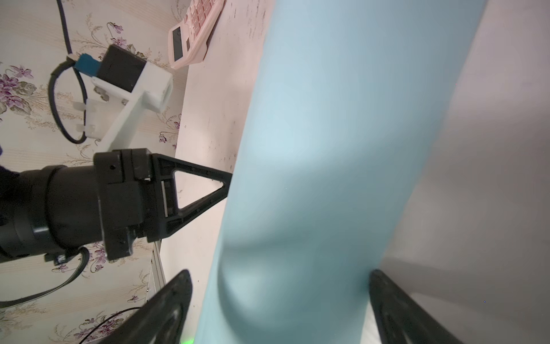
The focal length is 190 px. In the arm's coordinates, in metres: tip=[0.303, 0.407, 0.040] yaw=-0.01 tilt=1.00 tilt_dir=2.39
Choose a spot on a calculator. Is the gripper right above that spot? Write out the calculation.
Calculator: at (188, 35)
Spot straight below the gripper: (326, 263)
Error right in the picture ≈ -0.262 m
Error up in the picture ≈ 0.307 m
Picture right, in the arm's axes = (cos(yaw), sin(yaw)) = (cos(-0.01), sin(-0.01)) = (1.000, -0.010)
Picture up, in the arm's axes = (-sin(yaw), cos(yaw)) = (0.010, 1.000)
Move = error right · picture right + error up · picture up = -0.262 · (1.000, -0.010) + 0.307 · (0.010, 1.000) = (-0.259, 0.310) m
New position = tip + move = (0.303, 0.407) + (-0.259, 0.310) = (0.044, 0.717) m
Distance to move = √((-0.259)² + 0.310²) = 0.404 m
Lined up (within 0.02 m)? 0.404 ≥ 0.02, so no
